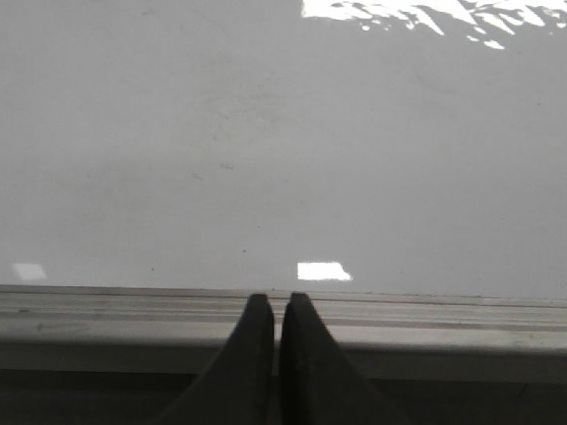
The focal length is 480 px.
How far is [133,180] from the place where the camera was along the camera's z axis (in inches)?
7.46

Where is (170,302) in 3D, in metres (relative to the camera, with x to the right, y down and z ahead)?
(-0.043, 0.034, 0.188)

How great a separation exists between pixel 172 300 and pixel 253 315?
96 millimetres

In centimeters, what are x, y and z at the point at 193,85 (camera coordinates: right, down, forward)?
(-3.6, -5.1, 19.1)

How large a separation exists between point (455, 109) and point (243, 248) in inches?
3.90

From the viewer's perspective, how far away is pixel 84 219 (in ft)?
0.62

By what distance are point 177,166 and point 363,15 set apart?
0.313 ft

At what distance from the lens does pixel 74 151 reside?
19.0 cm

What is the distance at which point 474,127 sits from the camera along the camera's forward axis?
0.622ft

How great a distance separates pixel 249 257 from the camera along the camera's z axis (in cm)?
18.9

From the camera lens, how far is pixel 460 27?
0.19 metres

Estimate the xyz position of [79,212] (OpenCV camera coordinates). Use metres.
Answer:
(-0.079, 0.000, 0.189)

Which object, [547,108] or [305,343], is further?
[547,108]

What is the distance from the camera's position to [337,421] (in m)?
0.07

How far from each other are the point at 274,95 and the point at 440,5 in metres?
0.07

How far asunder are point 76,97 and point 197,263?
0.265 ft

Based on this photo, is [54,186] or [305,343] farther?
[54,186]

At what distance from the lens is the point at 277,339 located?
0.11 m

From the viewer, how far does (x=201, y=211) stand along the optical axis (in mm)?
189

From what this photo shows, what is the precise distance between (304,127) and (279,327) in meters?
0.09

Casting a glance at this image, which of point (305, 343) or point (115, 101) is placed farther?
point (115, 101)
